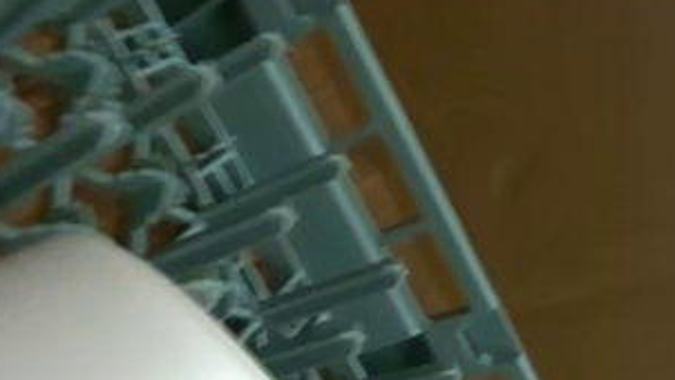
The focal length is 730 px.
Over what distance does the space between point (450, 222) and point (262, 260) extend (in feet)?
0.30

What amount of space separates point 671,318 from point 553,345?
0.08 metres

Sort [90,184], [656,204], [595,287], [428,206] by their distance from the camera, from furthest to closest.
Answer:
[595,287]
[656,204]
[428,206]
[90,184]

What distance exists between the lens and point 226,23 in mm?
339

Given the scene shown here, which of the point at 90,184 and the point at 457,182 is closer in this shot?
the point at 90,184

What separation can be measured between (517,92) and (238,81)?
0.703 ft

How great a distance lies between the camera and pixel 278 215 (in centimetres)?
26.7

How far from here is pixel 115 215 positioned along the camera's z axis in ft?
0.94

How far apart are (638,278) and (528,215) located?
82 millimetres

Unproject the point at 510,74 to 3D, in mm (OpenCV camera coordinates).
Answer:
(108, -71, 470)

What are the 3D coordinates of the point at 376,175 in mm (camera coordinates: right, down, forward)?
(18, -6, 348)

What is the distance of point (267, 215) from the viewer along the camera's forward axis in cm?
26.8

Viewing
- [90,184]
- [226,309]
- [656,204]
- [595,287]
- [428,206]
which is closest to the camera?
[90,184]

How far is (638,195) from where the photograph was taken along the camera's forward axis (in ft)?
1.53

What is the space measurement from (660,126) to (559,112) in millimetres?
58

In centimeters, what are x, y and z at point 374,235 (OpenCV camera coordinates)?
(1.7, 2.3, 34.9)

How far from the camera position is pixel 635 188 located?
0.47 metres

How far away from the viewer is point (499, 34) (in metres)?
0.46

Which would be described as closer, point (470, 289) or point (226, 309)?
point (226, 309)

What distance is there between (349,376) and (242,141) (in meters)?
0.13

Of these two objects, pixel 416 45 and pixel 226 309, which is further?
pixel 416 45

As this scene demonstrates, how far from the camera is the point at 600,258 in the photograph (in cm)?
49.1

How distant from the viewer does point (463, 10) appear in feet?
1.53
